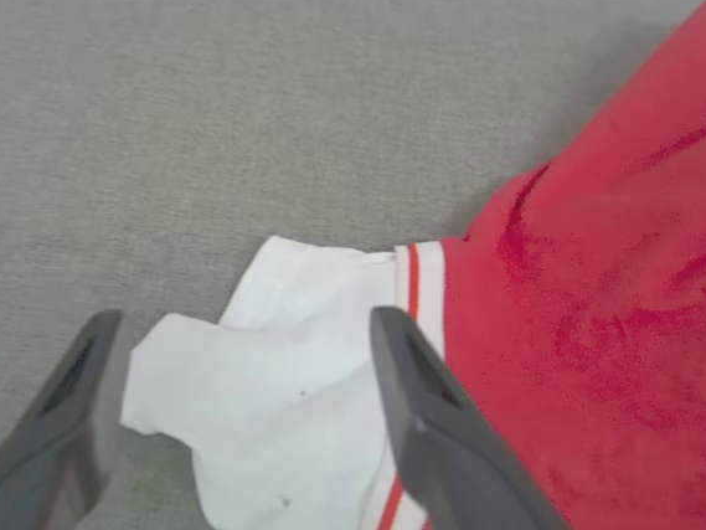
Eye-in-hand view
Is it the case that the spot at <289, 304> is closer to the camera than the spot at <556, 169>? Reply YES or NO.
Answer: YES
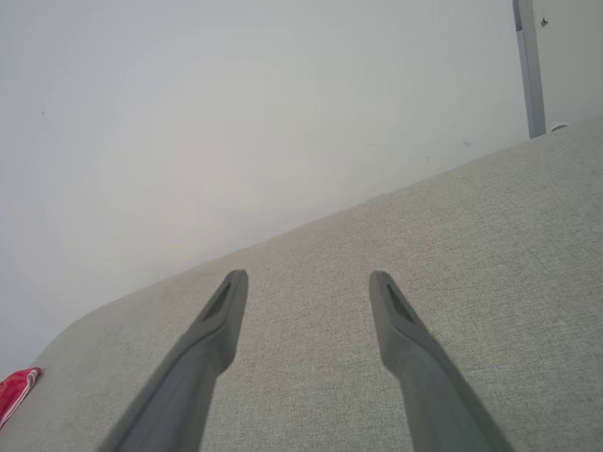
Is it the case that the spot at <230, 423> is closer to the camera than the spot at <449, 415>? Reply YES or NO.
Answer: NO
